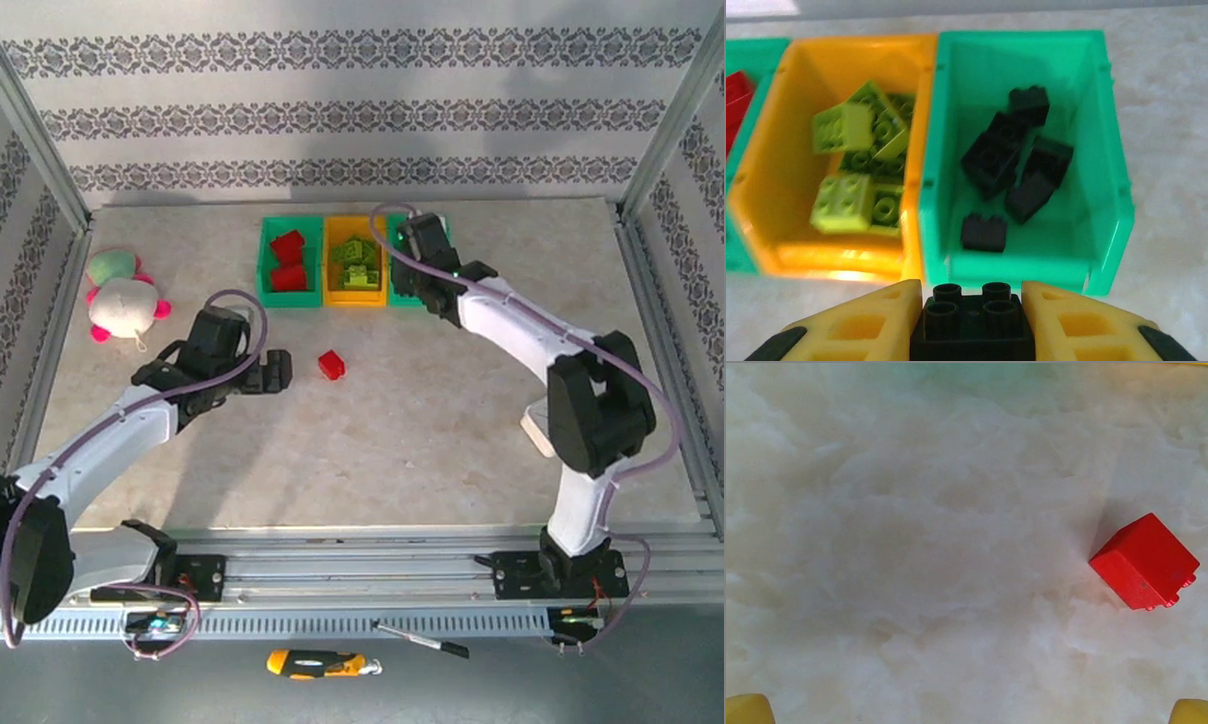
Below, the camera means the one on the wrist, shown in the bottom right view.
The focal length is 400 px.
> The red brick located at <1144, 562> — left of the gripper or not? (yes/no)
no
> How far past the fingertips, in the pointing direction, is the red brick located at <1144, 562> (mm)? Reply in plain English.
Moving straight along its axis, the tool tip reaches the level of the red brick located at <1144, 562> after 116 millimeters.
